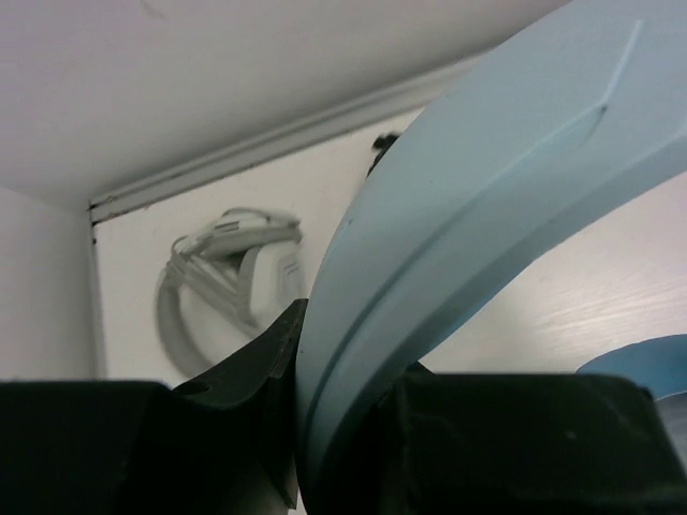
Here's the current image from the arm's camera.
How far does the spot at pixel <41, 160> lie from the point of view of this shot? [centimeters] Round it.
58 cm

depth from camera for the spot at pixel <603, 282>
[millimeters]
448 mm

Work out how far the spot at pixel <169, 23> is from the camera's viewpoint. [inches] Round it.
17 in

